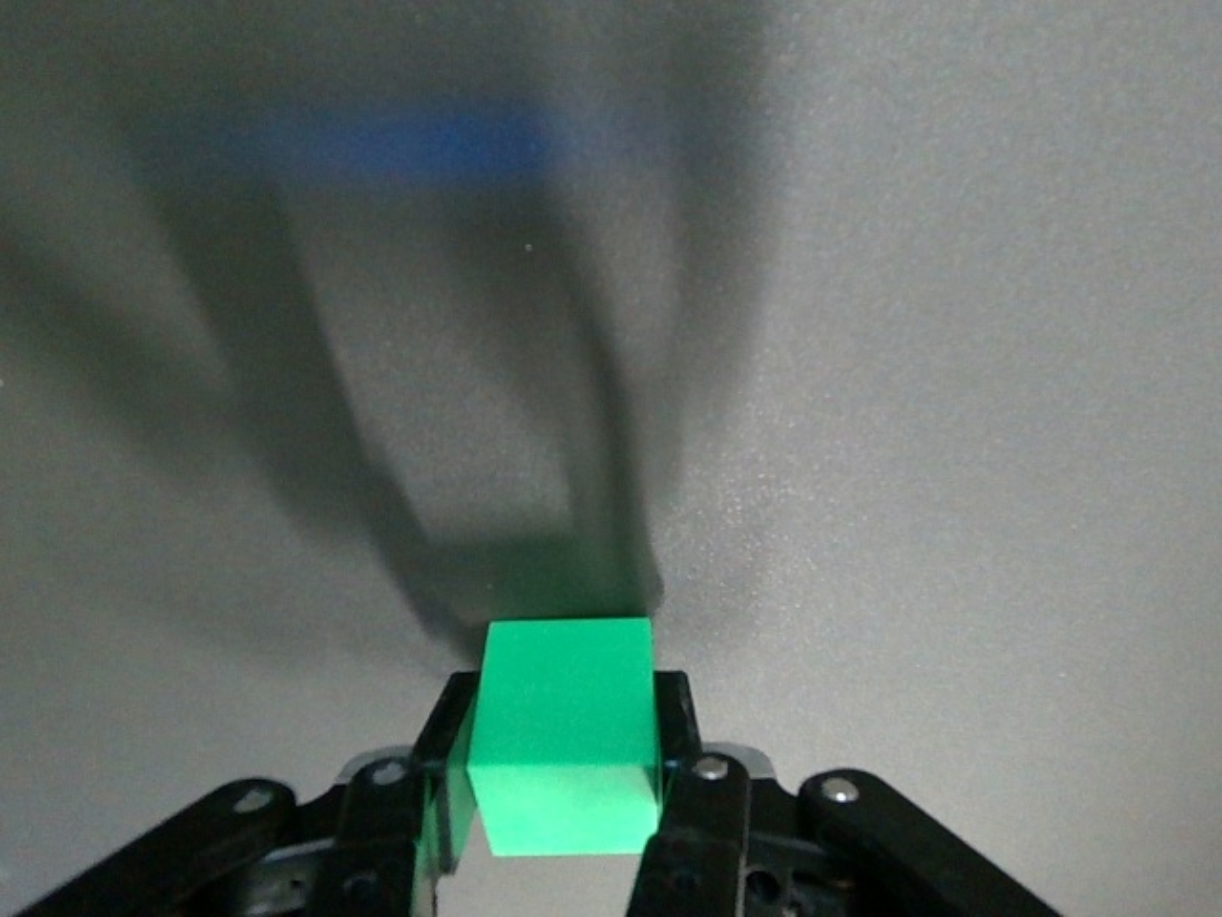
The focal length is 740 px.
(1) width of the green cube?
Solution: 34 mm
